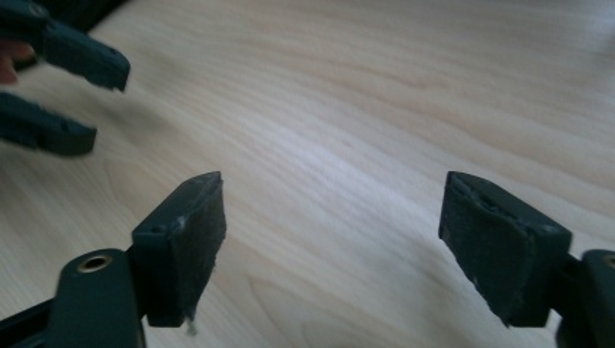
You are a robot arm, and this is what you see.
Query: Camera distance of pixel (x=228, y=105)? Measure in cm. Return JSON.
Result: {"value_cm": 19.2}
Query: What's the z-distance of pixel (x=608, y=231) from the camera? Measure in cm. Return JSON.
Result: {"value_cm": 11.7}
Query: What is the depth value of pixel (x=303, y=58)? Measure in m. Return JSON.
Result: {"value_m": 0.193}
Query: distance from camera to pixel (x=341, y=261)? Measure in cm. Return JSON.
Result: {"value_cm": 13.7}
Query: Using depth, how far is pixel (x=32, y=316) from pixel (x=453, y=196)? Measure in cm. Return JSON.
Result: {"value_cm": 9.7}
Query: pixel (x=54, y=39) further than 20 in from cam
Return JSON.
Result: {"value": false}
